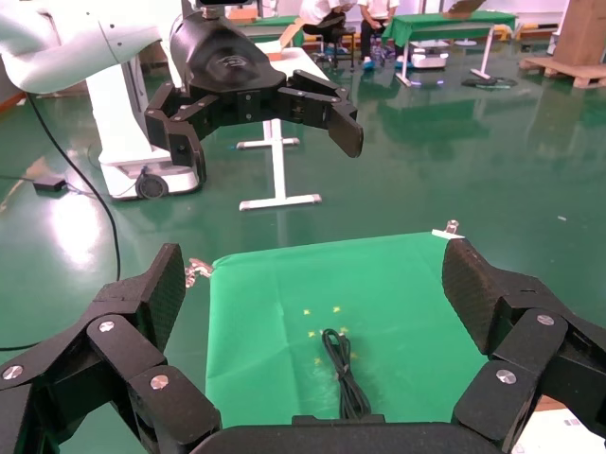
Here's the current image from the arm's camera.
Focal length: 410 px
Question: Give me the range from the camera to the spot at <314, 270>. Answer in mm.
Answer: The spot at <314, 270> sits about 900 mm away.

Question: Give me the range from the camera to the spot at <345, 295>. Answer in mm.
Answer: The spot at <345, 295> sits about 834 mm away.

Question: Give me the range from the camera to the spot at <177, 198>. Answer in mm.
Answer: The spot at <177, 198> sits about 1894 mm away.

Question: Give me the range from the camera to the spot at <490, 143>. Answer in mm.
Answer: The spot at <490, 143> sits about 2361 mm away.

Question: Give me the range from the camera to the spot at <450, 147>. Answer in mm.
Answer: The spot at <450, 147> sits about 2318 mm away.

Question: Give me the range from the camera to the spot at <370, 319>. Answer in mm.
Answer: The spot at <370, 319> sits about 778 mm away.

